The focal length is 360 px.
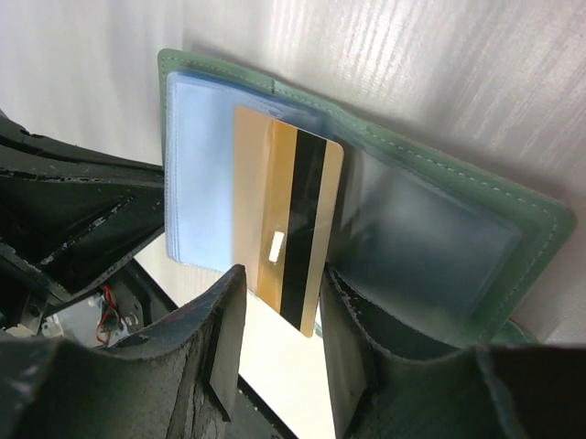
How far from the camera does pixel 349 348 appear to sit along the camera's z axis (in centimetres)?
8.1

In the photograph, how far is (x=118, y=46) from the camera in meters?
0.20

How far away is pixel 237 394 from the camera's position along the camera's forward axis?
26.2 centimetres

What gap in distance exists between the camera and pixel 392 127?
0.362 feet

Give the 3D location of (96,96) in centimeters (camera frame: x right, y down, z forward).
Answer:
(-13.5, -8.7, 24.4)

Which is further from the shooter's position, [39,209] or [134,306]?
[134,306]

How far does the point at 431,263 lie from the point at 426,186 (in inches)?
1.05

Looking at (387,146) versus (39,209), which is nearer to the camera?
(387,146)

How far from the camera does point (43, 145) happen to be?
0.16 m

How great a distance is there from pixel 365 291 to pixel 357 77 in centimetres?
7.9

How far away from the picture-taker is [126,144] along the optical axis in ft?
0.78

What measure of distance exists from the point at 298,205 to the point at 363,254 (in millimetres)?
31

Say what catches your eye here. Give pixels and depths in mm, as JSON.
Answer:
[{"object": "gold credit card", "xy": [284, 238], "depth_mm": 142}]

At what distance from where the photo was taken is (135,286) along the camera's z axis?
0.32 m

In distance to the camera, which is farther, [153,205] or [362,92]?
[153,205]

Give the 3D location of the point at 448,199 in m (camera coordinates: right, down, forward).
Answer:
(0.046, -0.007, 0.107)

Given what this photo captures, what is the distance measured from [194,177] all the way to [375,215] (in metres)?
0.08

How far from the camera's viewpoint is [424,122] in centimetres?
10.3
